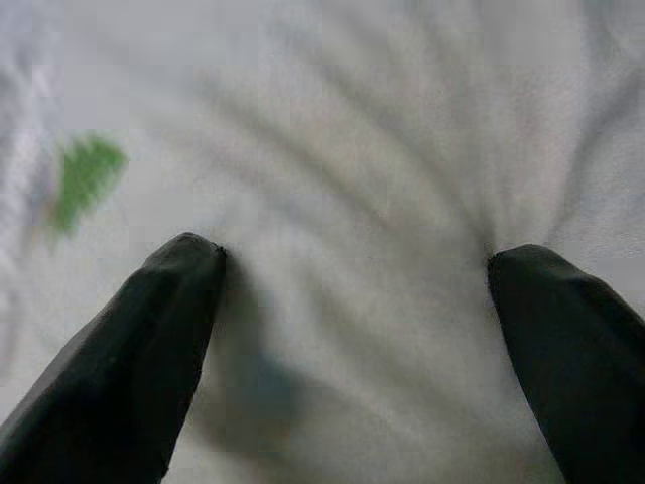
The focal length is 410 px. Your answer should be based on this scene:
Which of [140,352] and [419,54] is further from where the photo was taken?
[419,54]

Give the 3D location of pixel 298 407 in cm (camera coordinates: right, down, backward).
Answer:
(-0.5, 3.8, -9.1)

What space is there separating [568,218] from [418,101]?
0.149ft

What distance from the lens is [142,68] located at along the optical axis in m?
0.107

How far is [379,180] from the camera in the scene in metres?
0.095

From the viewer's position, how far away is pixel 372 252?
93 mm

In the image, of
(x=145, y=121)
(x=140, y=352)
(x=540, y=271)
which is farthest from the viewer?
(x=145, y=121)

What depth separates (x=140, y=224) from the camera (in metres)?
0.106

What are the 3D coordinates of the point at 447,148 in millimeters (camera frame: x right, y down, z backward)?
(30, -21, -98)

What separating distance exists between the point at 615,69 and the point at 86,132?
5.28 inches

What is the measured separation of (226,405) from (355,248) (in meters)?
0.046

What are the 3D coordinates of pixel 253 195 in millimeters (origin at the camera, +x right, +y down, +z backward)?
(-16, -10, -97)

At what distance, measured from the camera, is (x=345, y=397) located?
0.291ft

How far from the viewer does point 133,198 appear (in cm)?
10.6

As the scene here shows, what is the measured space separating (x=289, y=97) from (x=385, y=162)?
2.8 centimetres

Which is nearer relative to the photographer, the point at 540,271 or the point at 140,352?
the point at 140,352

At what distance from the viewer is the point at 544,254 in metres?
0.086

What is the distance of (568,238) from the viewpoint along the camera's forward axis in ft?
0.322

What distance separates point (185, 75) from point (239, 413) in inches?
3.26

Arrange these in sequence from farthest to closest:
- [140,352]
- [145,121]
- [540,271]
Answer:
[145,121] > [540,271] > [140,352]

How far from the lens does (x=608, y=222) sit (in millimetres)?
97
